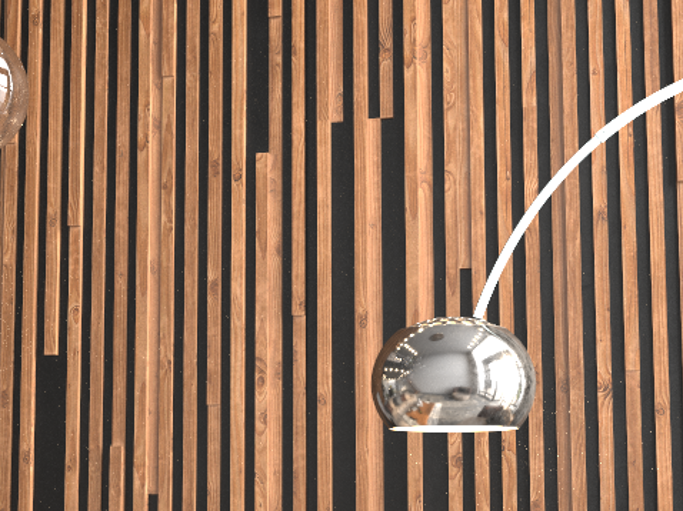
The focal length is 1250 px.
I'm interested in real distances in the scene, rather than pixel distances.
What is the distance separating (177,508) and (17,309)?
926 mm

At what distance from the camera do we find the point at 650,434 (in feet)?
13.0

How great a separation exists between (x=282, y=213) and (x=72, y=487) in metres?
1.19

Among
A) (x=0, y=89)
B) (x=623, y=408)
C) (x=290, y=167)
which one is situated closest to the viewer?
(x=0, y=89)

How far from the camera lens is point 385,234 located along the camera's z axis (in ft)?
13.8

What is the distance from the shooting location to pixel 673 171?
410 centimetres

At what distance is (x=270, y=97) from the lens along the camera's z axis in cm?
435

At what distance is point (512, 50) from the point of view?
4257mm

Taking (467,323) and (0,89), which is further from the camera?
(467,323)

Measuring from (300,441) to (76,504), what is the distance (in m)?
0.81

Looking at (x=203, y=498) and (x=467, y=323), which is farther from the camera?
(x=203, y=498)

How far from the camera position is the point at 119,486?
164 inches

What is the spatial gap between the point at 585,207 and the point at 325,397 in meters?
1.03

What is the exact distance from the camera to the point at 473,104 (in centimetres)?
421

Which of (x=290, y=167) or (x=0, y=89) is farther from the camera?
(x=290, y=167)

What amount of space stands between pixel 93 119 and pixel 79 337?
787mm

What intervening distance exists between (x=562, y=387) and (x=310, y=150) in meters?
1.15

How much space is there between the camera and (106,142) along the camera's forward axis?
14.5 feet

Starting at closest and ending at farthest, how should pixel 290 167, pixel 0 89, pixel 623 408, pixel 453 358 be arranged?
pixel 0 89 → pixel 453 358 → pixel 623 408 → pixel 290 167

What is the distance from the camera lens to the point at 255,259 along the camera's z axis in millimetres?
4267

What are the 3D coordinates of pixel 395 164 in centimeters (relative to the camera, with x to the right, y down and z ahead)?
(17, -30, 425)

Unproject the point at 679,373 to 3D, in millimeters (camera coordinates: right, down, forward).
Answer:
(1044, 371, 3978)

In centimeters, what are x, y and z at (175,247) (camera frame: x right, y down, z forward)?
(-58, -3, 432)
